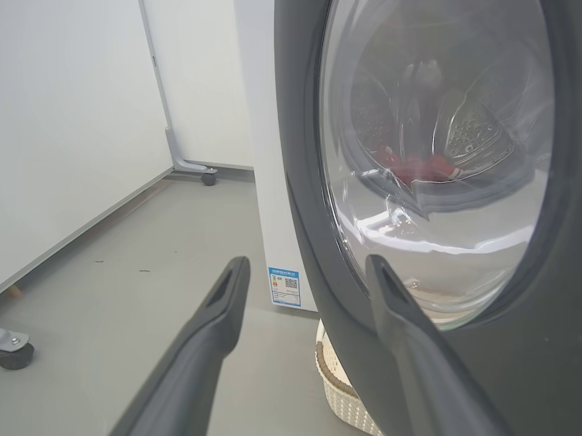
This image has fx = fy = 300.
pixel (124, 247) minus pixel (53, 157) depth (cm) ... 11.4
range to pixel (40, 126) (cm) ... 68.5
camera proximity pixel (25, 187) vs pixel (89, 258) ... pixel (25, 187)
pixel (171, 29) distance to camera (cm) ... 87.7
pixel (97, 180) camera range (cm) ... 85.1
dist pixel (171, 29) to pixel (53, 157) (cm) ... 50.3
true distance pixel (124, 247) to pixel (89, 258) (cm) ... 8.8
